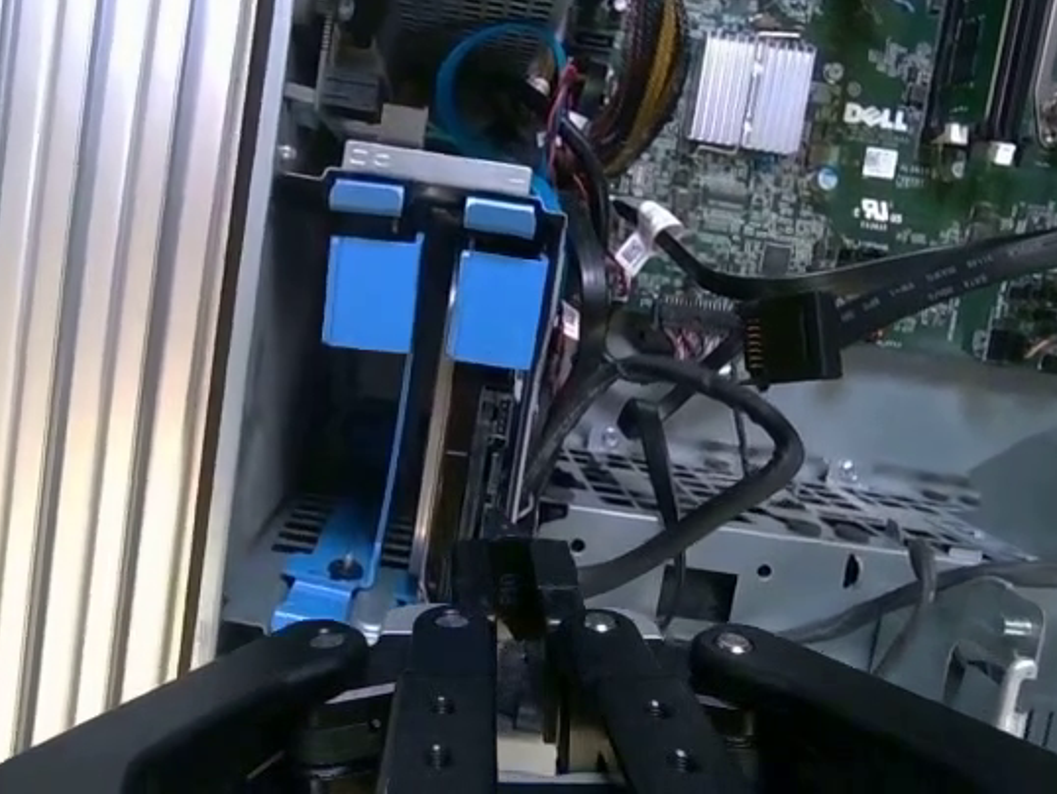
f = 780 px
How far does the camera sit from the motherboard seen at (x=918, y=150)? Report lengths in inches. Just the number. 12.3
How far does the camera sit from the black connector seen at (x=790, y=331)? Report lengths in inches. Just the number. 4.8
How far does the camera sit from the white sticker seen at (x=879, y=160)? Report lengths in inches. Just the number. 12.3
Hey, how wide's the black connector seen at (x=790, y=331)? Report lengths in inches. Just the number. 0.6
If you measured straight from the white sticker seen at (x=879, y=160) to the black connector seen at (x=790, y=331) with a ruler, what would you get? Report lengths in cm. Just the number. 23.5
